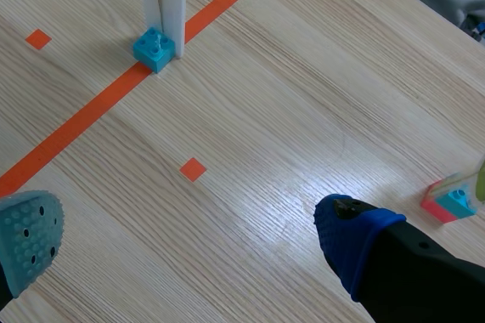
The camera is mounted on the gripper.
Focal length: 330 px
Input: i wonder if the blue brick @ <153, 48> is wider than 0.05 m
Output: No.
